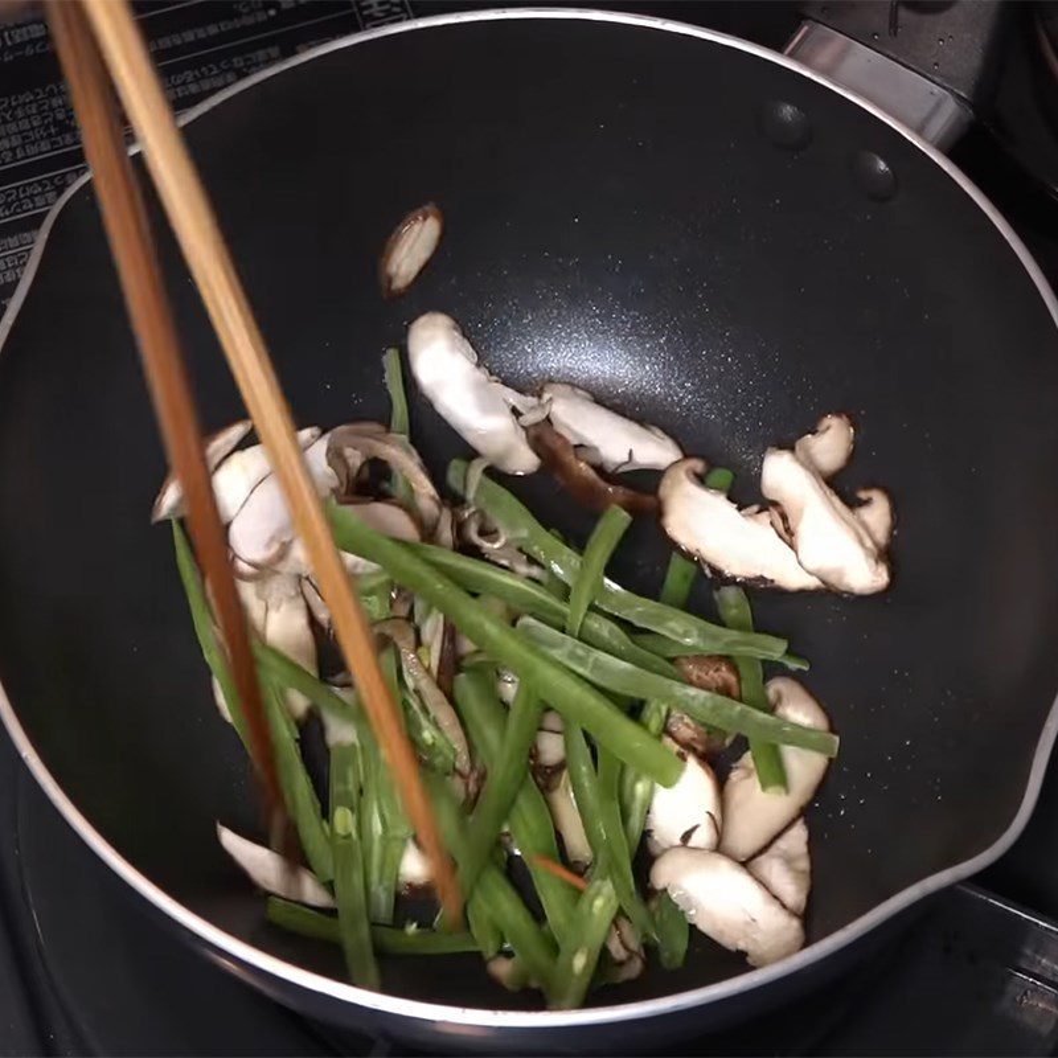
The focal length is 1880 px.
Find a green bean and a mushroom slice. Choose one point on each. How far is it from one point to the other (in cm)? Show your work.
Green bean: pixel (508, 648), depth ≈ 34.9 cm
Mushroom slice: pixel (800, 779), depth ≈ 35.0 cm
Offset across the image ≈ 6.0 cm
Depth offset = 35.0 - 34.9 = 0.1 cm
Total distance = √(offset across the image² + depth offset²) = √(6.0² + 0.1²) = 6.0 cm
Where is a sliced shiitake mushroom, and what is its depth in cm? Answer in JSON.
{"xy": [583, 474], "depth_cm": 38.3}
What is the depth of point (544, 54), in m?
0.369
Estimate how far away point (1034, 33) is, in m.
0.355
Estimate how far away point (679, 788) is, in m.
0.345
